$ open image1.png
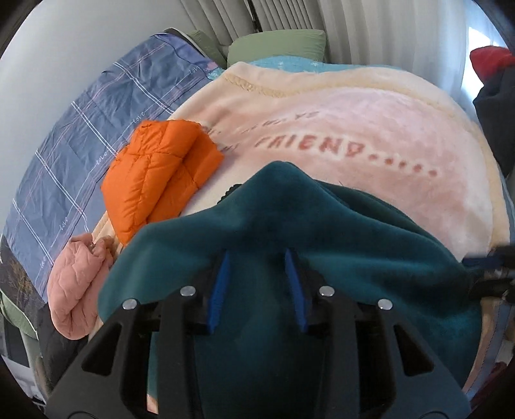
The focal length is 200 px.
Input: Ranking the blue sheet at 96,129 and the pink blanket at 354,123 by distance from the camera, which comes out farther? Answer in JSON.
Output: {"value": "blue sheet"}
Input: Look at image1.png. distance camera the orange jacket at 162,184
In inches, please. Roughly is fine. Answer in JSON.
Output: {"value_in": 10}
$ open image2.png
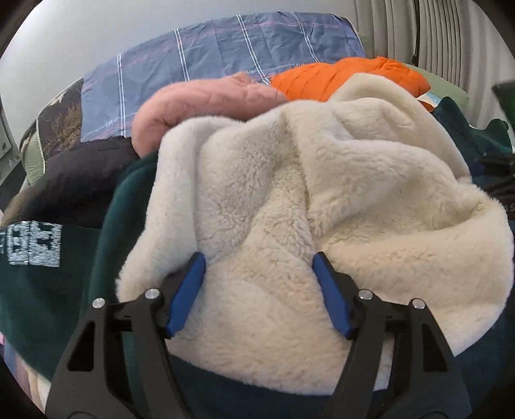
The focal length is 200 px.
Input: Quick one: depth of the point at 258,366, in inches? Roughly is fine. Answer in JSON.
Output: {"value_in": 3}
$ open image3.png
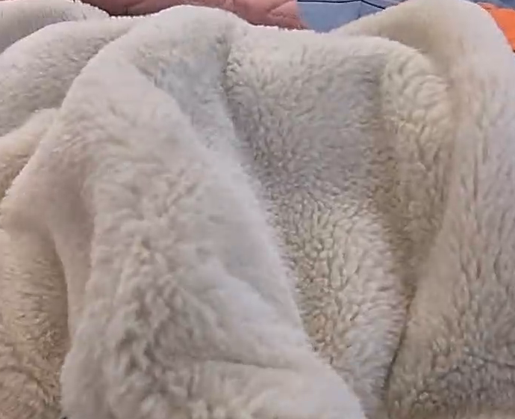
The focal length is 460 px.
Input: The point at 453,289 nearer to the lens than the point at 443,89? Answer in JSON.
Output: {"value": true}
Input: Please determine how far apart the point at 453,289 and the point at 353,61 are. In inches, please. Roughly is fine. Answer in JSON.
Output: {"value_in": 3}
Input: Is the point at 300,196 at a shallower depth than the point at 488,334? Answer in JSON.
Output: {"value": false}
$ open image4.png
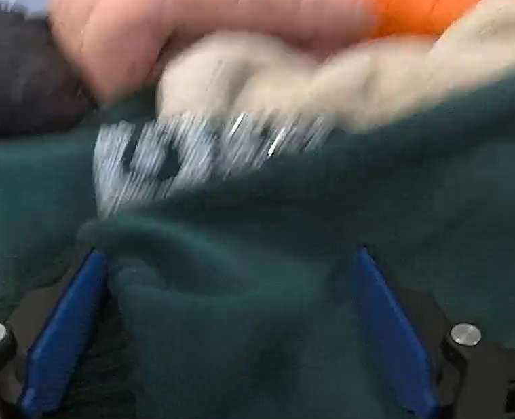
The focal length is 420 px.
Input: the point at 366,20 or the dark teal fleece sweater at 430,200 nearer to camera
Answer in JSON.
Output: {"value": "dark teal fleece sweater at 430,200"}
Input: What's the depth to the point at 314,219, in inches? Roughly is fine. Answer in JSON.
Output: {"value_in": 5}
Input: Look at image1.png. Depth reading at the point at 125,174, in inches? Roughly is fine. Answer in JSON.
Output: {"value_in": 12}
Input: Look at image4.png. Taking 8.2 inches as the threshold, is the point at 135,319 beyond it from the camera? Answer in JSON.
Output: {"value": false}
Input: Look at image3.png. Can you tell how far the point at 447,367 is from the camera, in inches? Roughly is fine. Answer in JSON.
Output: {"value_in": 4}
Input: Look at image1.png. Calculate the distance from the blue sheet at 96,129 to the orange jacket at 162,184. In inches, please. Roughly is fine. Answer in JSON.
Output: {"value_in": 32}
